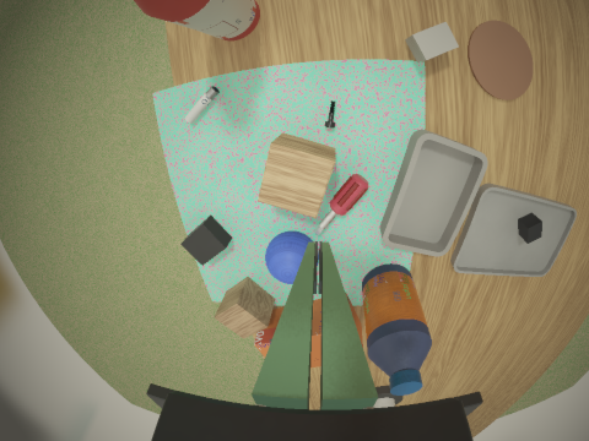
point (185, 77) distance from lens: 8.9 inches.
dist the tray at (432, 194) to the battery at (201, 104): 9.8 inches.
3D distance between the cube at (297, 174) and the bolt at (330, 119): 2.6 inches.
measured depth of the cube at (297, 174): 8.1 inches.
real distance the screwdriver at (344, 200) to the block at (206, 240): 6.3 inches.
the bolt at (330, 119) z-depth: 8.8 inches.
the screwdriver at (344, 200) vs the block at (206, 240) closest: The screwdriver.
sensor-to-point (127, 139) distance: 44.0 inches.
